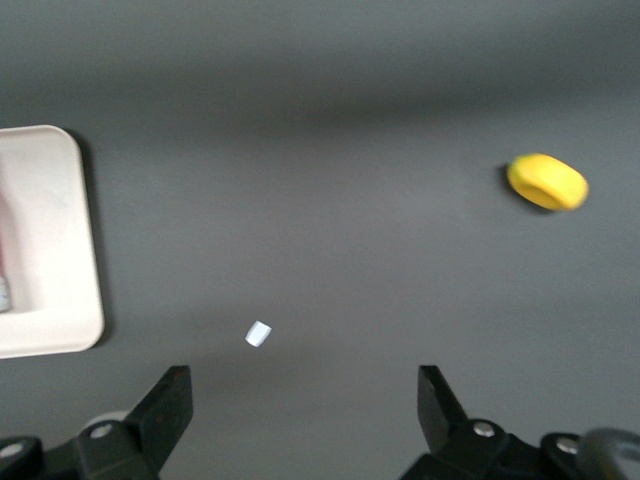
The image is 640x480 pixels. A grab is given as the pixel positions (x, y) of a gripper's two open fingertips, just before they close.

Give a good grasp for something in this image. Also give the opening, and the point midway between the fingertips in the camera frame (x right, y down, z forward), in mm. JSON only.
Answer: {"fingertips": [[527, 218], [552, 142]], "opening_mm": 90, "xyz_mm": [246, -69, 437]}

